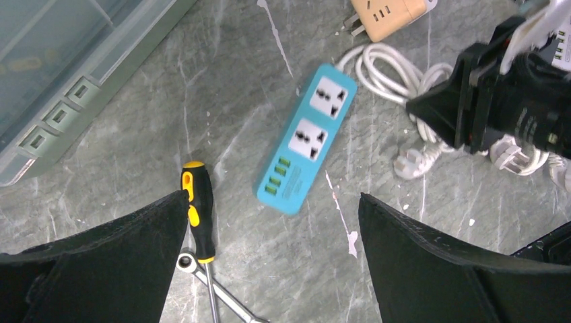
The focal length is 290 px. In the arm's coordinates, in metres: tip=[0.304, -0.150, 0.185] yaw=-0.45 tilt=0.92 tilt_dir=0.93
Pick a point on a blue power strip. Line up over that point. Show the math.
Blue power strip: at (290, 171)
Where the gripper would land: (240, 180)
Offset right in the image ≈ 0.048 m
Offset up in the image ≈ 0.011 m
Image right, in the arm's axes = (cos(yaw), sin(yaw)) = (cos(-0.45), sin(-0.45)) = (0.900, -0.435)
Image up, in the arm's axes = (-sin(yaw), cos(yaw)) = (0.435, 0.900)
Move = offset right × image right + offset up × image up = 0.048 × (0.900, -0.435) + 0.011 × (0.435, 0.900) = (0.048, -0.011) m
New position = tip + move = (0.304, -0.150) + (0.048, -0.011) = (0.352, -0.161) m
Length of the move = √(0.048² + (-0.011)²) = 0.049 m
Lined up to begin with (within 0.02 m)? 0.049 ≥ 0.02, so no
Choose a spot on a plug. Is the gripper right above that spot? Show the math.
Plug: at (383, 15)
Where the gripper would land: (240, 180)
Offset right in the image ≈ 0.141 m
Offset up in the image ≈ 0.177 m
Image right, in the arm's axes = (cos(yaw), sin(yaw)) = (cos(-0.45), sin(-0.45)) = (0.900, -0.435)
Image up, in the arm's axes = (-sin(yaw), cos(yaw)) = (0.435, 0.900)
Move = offset right × image right + offset up × image up = 0.141 × (0.900, -0.435) + 0.177 × (0.435, 0.900) = (0.204, 0.098) m
New position = tip + move = (0.304, -0.150) + (0.204, 0.098) = (0.508, -0.052) m
Length of the move = √(0.204² + 0.098²) = 0.226 m
Lined up (within 0.02 m)? 0.226 ≥ 0.02, so no
